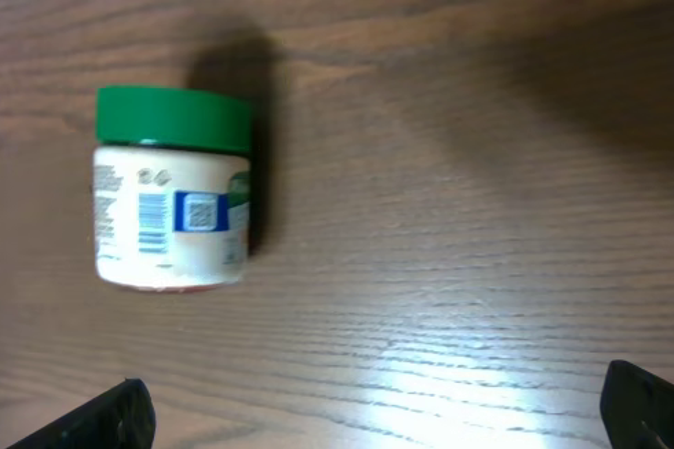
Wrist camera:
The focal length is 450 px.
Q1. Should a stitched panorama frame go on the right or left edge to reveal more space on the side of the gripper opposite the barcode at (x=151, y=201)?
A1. Right

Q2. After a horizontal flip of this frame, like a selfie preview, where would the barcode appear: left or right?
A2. Right

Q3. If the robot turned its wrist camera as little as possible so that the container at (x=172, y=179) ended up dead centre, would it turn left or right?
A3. Left

